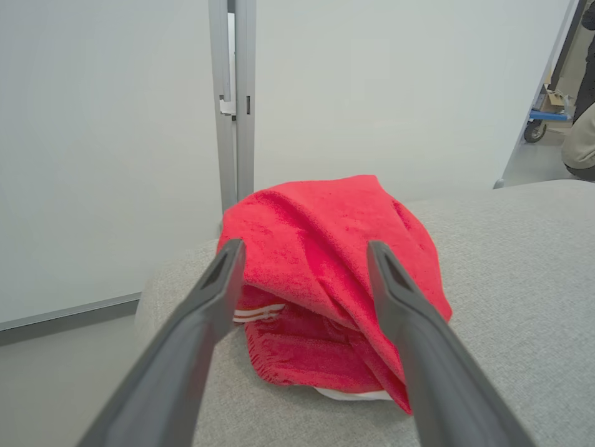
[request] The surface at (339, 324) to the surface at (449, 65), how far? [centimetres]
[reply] My estimate is 80.6 centimetres.
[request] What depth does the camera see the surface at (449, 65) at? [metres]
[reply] 0.762 metres.
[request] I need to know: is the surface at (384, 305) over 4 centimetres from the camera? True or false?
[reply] true
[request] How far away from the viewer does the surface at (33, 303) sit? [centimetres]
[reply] Roughly 59.4 centimetres from the viewpoint.
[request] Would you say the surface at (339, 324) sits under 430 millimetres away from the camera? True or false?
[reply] true
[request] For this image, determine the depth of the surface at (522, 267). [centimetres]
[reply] Its depth is about 36.8 centimetres.
